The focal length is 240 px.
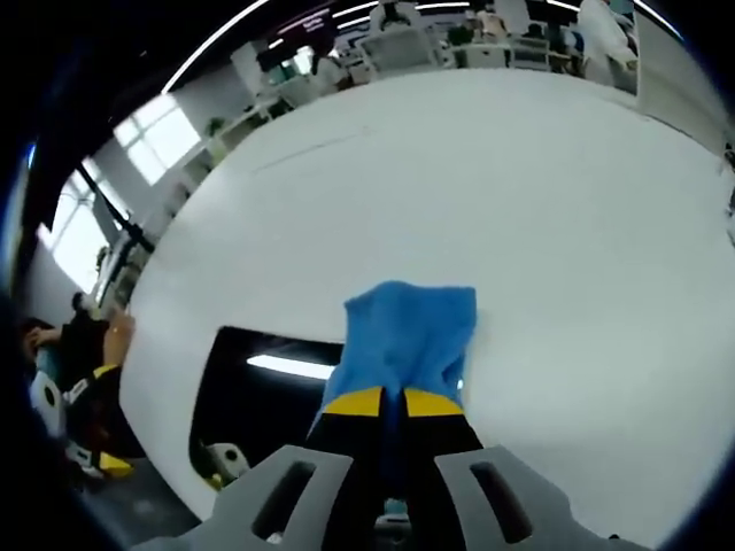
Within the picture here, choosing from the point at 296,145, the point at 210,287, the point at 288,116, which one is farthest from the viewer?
the point at 288,116

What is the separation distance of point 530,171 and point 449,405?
0.804 feet

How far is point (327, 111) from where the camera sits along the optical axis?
0.584m

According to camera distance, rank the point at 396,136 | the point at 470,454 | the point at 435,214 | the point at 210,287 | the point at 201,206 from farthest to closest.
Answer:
the point at 201,206
the point at 396,136
the point at 210,287
the point at 435,214
the point at 470,454

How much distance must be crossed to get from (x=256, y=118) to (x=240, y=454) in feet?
15.109

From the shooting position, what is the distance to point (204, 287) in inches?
10.63

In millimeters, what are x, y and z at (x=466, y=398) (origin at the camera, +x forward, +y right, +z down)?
(121, 50, 68)

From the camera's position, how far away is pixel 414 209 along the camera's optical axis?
21.9cm

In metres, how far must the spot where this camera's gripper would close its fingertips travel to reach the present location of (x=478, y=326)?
0.059

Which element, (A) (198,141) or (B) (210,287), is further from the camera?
(A) (198,141)

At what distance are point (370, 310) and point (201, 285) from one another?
0.293 meters

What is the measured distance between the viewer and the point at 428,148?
0.279 meters

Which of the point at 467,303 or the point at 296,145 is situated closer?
the point at 467,303

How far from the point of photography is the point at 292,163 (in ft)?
1.300

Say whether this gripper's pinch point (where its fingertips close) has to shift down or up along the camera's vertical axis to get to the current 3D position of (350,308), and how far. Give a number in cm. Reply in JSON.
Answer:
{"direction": "up", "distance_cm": 4.0}

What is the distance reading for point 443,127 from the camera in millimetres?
306

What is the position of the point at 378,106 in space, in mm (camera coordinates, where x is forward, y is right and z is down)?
(469, -2, -413)

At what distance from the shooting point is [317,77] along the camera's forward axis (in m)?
1.382

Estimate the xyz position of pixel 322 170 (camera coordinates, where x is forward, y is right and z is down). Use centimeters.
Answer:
(33.1, -8.6, -16.4)

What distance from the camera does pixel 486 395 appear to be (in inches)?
4.65

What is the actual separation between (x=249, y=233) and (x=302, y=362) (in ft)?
0.730

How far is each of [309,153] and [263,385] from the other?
0.401m

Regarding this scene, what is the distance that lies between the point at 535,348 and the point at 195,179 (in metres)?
4.895

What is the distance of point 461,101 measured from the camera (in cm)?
36.8

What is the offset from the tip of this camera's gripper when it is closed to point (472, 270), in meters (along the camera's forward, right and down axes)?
(0.038, 0.056, -0.062)

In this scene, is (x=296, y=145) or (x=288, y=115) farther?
(x=288, y=115)

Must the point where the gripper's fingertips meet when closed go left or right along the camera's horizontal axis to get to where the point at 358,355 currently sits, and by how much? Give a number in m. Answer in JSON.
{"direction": "left", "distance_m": 0.022}
